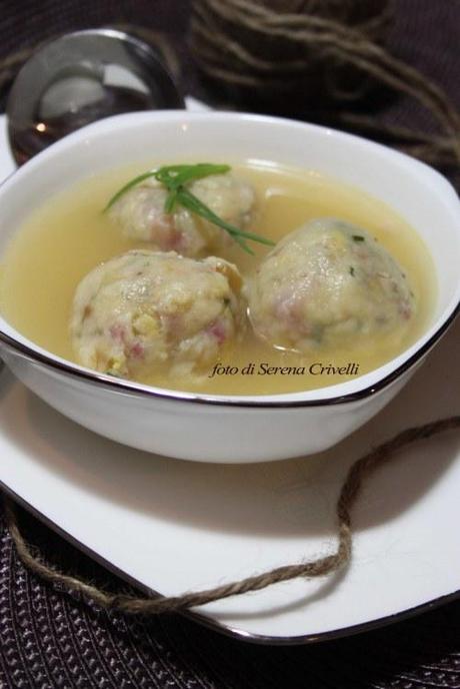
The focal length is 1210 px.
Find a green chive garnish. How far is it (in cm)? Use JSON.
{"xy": [190, 199], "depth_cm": 40.7}
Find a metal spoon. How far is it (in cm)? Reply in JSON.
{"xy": [84, 87], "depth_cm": 50.4}
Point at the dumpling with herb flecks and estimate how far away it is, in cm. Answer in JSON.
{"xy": [156, 314], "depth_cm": 35.8}
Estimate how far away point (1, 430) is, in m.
0.373
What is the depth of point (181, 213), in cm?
41.1
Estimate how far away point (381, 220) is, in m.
0.429
